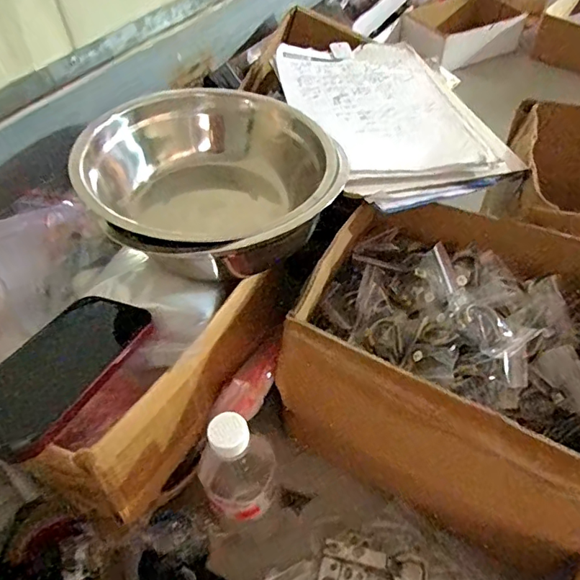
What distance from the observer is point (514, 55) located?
3.823 feet

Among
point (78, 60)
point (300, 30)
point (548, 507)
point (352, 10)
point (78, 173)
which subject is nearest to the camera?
point (548, 507)

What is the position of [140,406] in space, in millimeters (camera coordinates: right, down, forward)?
(-114, 89, 381)

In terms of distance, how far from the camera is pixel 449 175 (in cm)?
55.8

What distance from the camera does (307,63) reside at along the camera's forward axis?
2.275ft

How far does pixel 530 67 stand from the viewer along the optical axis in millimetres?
1173

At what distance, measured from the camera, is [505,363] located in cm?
45.0

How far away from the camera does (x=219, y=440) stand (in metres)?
0.391

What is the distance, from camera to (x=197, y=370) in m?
0.443

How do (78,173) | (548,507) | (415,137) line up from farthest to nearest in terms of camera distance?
(415,137)
(78,173)
(548,507)

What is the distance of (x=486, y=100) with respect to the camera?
3.920 ft

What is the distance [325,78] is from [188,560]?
0.603 metres

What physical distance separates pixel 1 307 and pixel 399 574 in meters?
0.497

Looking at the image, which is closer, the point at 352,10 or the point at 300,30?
the point at 300,30

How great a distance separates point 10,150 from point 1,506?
0.360 meters

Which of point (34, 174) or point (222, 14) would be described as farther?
point (222, 14)

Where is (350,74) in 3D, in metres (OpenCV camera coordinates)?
(0.084, -0.297, 0.689)

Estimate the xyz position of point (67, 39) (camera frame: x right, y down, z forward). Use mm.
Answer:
(-222, -250, 499)

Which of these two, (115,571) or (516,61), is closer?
(115,571)

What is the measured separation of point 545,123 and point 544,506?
54.0 centimetres

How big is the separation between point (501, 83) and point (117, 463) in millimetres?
1189

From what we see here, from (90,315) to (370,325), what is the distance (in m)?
0.274

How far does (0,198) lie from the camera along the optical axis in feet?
1.692
